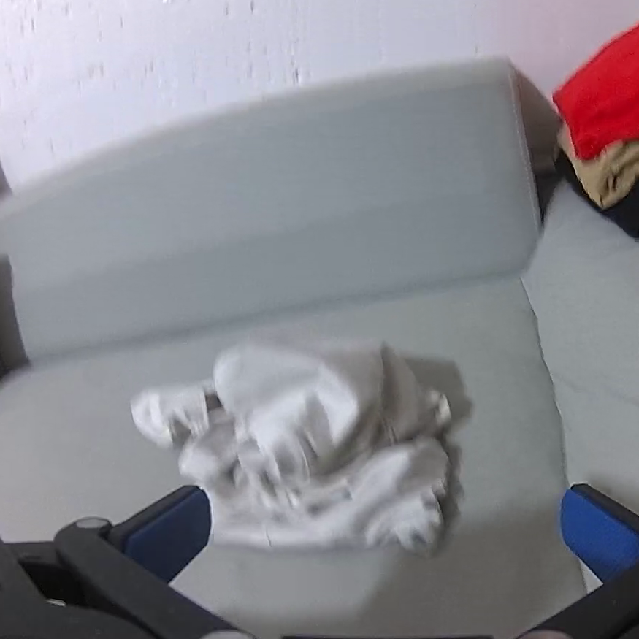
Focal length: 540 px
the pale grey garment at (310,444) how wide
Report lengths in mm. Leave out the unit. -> 164
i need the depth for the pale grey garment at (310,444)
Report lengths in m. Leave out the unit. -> 0.385
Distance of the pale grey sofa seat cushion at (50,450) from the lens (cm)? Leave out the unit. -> 56.9
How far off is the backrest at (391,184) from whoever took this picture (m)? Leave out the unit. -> 0.626
